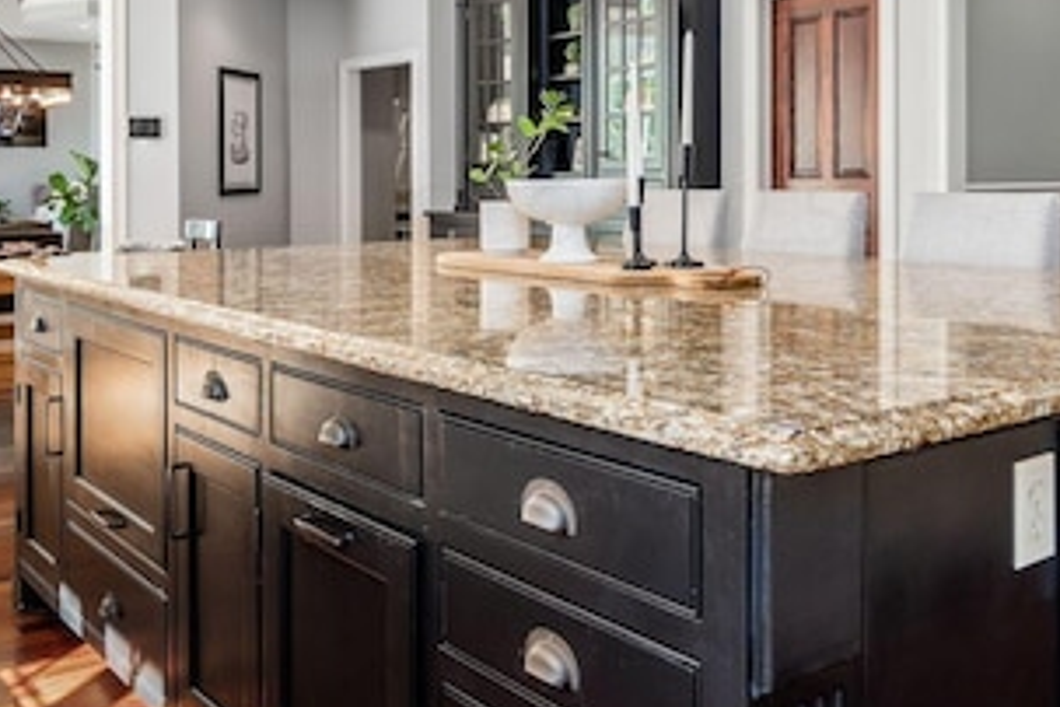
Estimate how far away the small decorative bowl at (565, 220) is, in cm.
227.1
